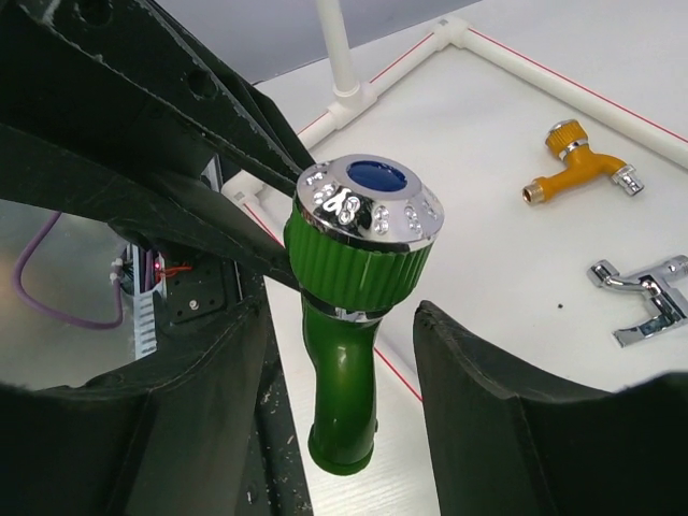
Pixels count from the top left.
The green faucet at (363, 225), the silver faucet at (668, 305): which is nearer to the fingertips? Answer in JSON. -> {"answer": "green faucet"}
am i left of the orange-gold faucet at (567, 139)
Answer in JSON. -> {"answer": true}
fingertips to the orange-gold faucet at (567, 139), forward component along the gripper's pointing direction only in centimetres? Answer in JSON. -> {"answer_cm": 30.2}
